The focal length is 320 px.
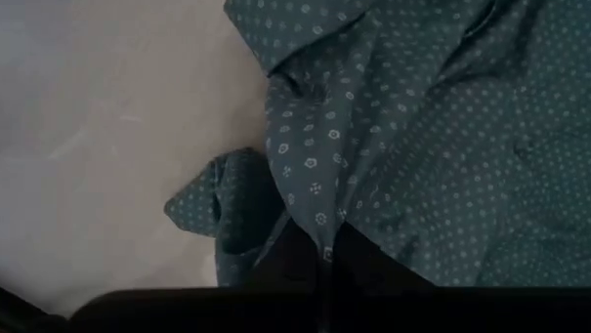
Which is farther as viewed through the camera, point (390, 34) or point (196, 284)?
point (196, 284)

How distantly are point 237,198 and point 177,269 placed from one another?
11.7cm

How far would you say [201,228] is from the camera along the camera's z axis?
0.790 feet

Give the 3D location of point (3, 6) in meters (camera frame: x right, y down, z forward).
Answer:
(-0.205, -0.112, 0.219)

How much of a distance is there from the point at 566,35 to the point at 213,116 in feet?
0.884

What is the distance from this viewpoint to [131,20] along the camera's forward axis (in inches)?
8.87

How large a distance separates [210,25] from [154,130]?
3.51 inches

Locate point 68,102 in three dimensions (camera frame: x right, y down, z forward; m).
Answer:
(-0.172, -0.049, 0.237)

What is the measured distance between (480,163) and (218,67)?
0.668ft

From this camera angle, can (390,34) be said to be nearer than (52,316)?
Yes

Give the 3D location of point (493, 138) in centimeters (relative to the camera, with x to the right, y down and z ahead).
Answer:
(14.5, -2.1, 23.1)

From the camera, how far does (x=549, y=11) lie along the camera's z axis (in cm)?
22.6

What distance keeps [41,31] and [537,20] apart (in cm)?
35.7

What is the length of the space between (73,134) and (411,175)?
0.254 metres

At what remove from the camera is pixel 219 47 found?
231mm

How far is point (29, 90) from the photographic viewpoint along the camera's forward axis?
233 millimetres

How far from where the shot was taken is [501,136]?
0.767ft

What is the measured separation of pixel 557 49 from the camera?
234mm

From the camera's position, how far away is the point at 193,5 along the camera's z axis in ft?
0.737

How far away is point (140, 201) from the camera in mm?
257
